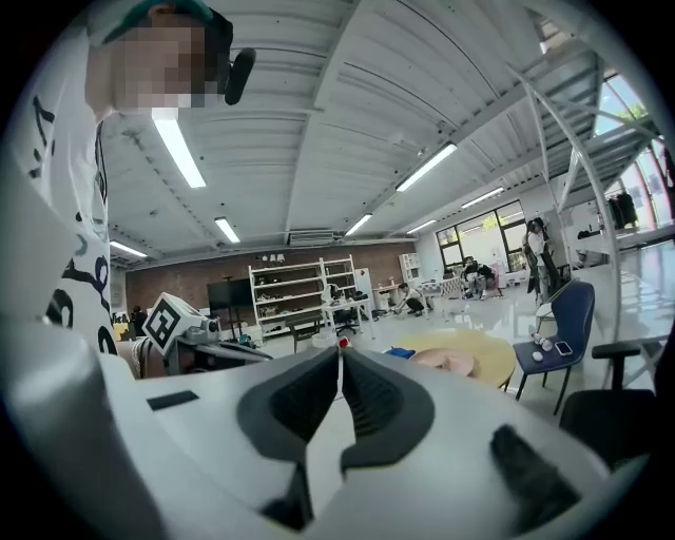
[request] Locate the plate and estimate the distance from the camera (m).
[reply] column 448, row 361, 0.50 meters
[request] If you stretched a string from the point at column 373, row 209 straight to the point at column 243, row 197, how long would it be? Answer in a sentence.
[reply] It comes to 2.88 meters.
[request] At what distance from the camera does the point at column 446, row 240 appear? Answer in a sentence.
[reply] It's about 5.02 meters away.
